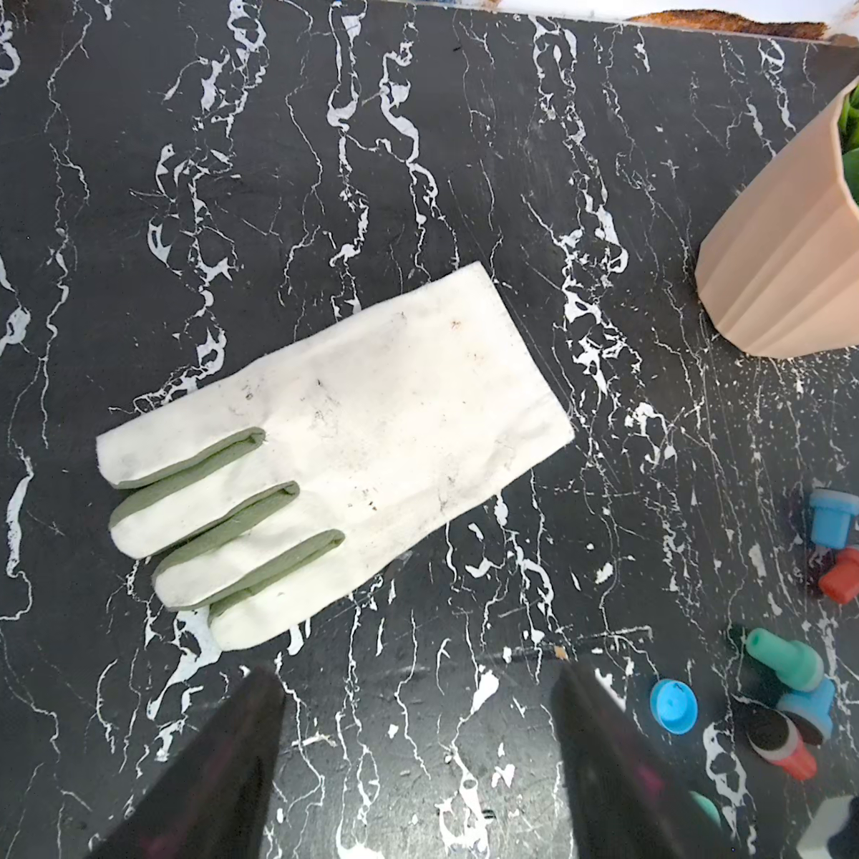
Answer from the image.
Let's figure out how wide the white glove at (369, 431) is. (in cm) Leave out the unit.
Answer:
13.3
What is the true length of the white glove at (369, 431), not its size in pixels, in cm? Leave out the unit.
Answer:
24.7
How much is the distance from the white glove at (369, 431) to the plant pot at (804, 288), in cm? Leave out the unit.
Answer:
26.2
